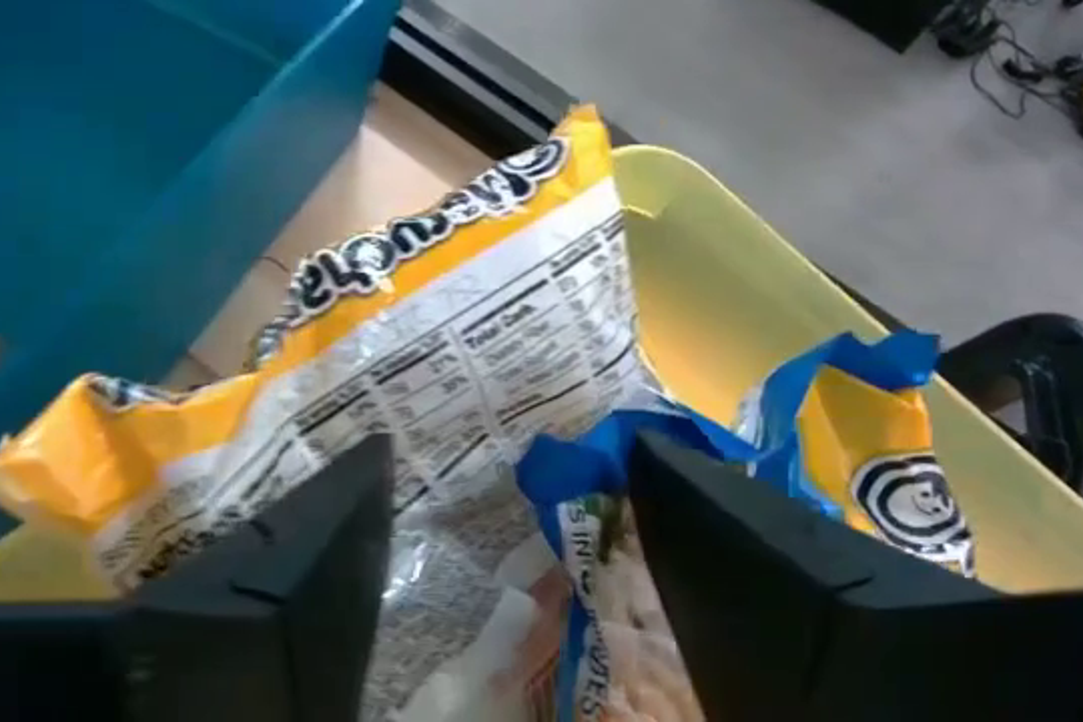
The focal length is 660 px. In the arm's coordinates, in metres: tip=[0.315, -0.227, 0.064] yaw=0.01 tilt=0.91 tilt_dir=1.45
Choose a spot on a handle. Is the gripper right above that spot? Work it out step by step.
Handle: at (1031, 364)
Spot straight below the gripper: (528, 466)
Error right in the image: about 0.191 m
Error up in the image: about 0.069 m
Image right, in the arm's axes = (cos(yaw), sin(yaw)) = (cos(0.01), sin(0.01)) = (1.000, 0.010)
Image up, in the arm's axes = (-sin(yaw), cos(yaw)) = (-0.010, 1.000)
Move = error right * image right + error up * image up = 0.191 * (1.000, 0.010) + 0.069 * (-0.010, 1.000) = (0.190, 0.071) m
Target = tip + move = (0.315, -0.227) + (0.190, 0.071) = (0.505, -0.156) m
Length of the move = sqrt(0.190^2 + 0.071^2) = 0.203 m
Lined up (within 0.02 m)? 0.203 >= 0.02, so no
